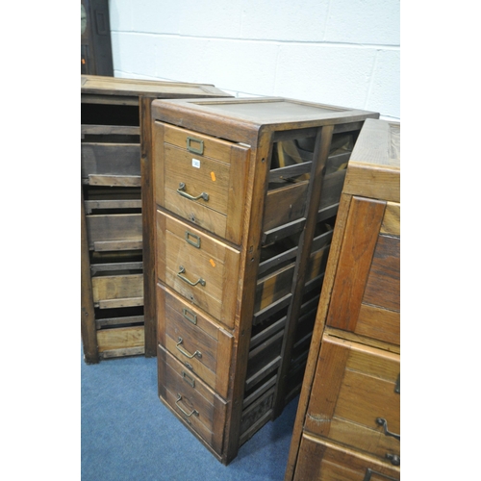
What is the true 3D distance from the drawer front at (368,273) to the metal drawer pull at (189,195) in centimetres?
66 cm
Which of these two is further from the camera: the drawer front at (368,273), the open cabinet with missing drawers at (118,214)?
The open cabinet with missing drawers
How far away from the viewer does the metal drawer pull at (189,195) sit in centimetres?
160 cm
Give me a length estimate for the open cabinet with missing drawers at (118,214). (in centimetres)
120 cm
